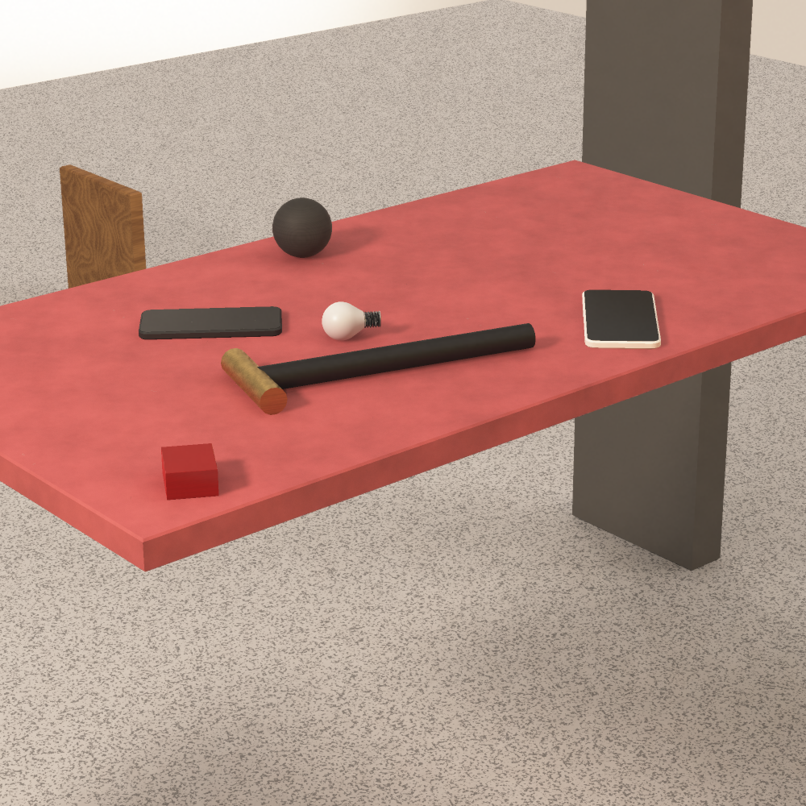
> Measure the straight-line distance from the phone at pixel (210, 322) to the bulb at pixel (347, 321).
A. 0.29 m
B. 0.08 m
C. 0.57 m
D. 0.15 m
D.
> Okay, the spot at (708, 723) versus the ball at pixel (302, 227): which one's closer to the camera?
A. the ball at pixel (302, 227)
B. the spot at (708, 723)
A.
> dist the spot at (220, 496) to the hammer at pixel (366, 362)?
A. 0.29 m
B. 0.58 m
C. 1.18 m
A.
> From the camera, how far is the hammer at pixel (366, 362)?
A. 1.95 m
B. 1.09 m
A.
